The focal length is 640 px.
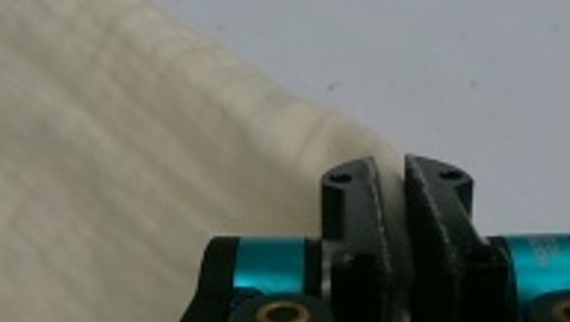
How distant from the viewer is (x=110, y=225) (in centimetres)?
14.2

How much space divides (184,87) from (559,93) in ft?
0.35

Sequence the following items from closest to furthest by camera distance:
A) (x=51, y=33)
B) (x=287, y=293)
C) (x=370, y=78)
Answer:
(x=287, y=293)
(x=51, y=33)
(x=370, y=78)

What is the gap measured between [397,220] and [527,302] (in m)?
0.04

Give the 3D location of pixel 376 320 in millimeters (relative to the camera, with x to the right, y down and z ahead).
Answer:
(11, 20, 78)

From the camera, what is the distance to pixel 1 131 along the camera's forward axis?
0.533ft

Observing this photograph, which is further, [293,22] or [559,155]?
[293,22]

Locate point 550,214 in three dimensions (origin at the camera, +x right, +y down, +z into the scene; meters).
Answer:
(0.067, 0.013, 0.158)

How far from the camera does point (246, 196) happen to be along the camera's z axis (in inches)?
5.23

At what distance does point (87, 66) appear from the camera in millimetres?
155

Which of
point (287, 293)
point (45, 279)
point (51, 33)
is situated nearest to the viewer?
point (287, 293)

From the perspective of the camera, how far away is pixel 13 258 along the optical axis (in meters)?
0.15

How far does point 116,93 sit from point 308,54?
5.9 cm

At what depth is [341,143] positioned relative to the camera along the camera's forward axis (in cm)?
13.0

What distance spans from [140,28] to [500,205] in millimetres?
98

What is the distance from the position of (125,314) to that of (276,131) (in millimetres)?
47

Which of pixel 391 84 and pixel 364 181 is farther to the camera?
pixel 391 84

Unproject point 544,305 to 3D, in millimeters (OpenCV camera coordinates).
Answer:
(29, 16, 69)

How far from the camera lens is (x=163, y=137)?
0.468 ft

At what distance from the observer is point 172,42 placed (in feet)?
0.51

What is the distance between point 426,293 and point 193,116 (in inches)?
2.78

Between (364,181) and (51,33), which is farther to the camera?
(51,33)

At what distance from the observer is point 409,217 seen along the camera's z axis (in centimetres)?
10.7
